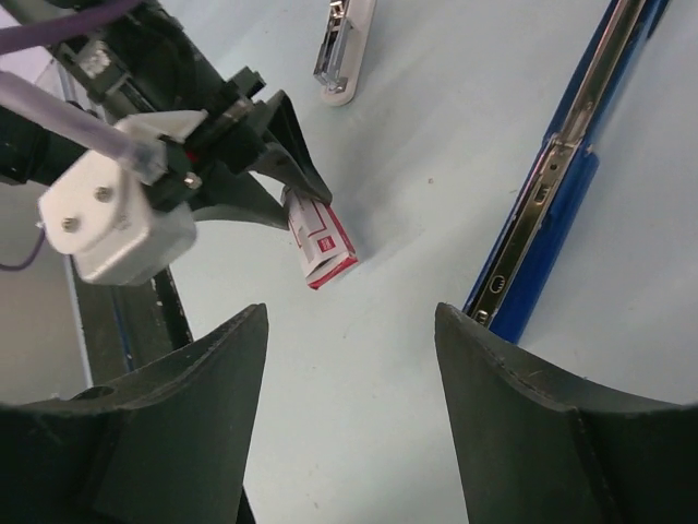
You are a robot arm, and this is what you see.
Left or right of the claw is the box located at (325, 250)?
left
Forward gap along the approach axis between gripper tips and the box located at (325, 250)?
approx. 4.2 in
